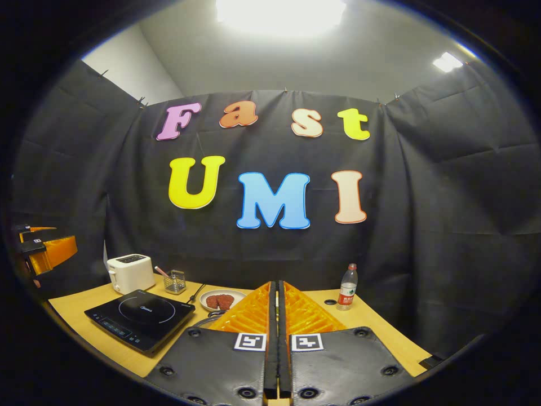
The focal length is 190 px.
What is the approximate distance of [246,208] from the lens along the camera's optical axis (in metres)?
0.888

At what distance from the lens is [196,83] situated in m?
1.808

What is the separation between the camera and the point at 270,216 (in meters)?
0.877

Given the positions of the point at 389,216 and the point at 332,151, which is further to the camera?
the point at 332,151

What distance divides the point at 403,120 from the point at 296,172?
0.786 metres

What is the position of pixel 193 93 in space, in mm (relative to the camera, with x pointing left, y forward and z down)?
(1141, 1993, -1794)

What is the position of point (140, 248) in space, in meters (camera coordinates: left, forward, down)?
(0.762, 0.824, 0.295)

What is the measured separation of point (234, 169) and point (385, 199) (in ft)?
2.692

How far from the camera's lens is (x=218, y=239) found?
874mm

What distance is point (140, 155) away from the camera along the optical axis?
35.45 inches

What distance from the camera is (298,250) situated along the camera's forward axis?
2.797ft

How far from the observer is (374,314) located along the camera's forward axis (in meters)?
0.474

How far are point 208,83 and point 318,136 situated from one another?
2.045 meters

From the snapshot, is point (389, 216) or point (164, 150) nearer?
point (389, 216)

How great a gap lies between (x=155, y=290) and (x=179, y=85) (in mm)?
2720

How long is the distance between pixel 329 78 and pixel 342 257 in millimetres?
2362

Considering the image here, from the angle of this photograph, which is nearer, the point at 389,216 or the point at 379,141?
the point at 389,216

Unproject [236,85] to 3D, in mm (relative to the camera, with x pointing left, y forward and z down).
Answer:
(483, 1974, -1842)

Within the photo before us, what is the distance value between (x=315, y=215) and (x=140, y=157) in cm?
112.6

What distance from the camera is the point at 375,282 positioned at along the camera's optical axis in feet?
2.526

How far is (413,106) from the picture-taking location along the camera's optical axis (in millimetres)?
649
